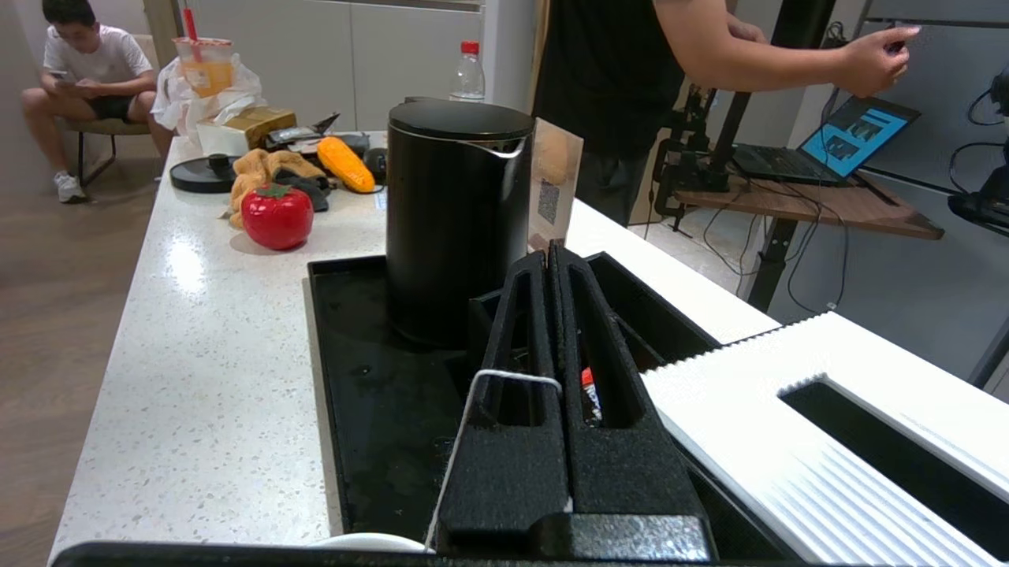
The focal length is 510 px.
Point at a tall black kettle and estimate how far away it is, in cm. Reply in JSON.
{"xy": [460, 142], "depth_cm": 35.9}
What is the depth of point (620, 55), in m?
0.928
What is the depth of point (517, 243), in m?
0.427
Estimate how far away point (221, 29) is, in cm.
165.1
